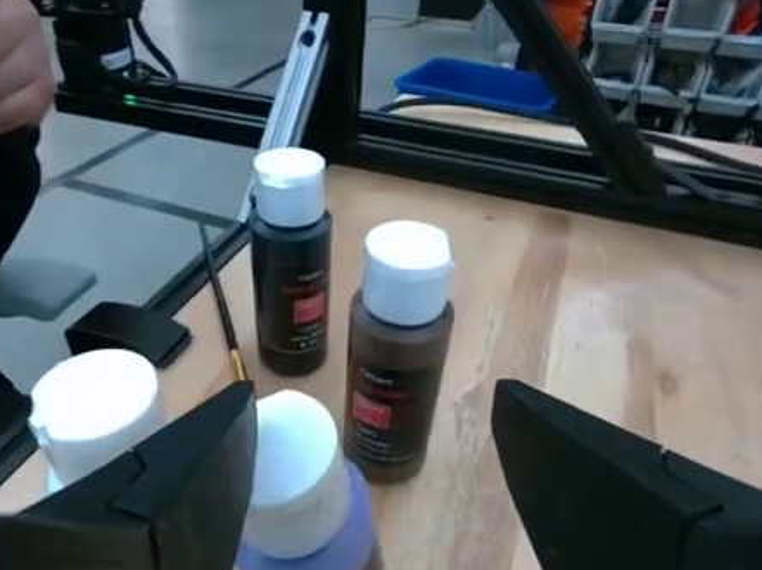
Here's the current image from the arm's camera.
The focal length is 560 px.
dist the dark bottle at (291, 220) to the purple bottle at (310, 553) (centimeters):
13.0
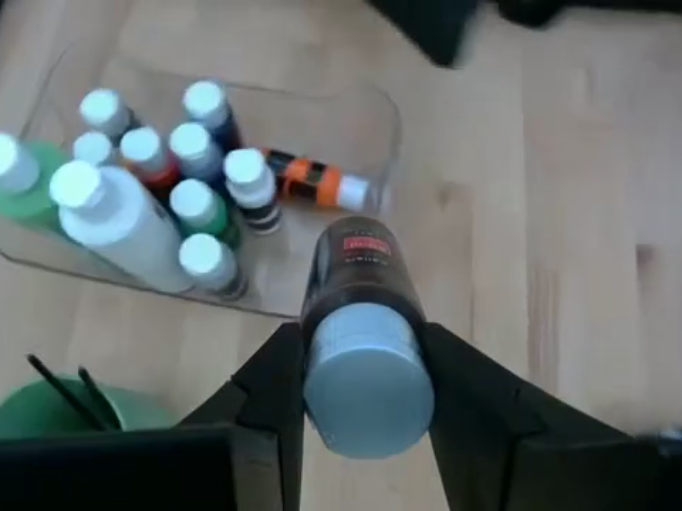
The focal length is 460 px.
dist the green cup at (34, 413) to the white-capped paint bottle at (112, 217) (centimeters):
12.2
